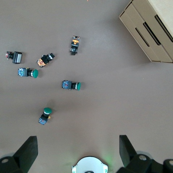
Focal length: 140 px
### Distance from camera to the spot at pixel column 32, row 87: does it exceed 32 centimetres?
Yep

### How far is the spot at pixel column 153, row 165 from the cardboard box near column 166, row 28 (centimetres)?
Somewhere around 36.8 centimetres.

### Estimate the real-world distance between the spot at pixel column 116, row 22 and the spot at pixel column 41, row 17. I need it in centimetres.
Just about 31.3 centimetres.

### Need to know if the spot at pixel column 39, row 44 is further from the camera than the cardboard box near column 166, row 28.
Yep

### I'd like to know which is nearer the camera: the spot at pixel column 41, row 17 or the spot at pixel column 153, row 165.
The nearer one is the spot at pixel column 153, row 165.

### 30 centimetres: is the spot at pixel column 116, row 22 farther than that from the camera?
Yep

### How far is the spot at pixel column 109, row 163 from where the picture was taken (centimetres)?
I'd say 72.9 centimetres.

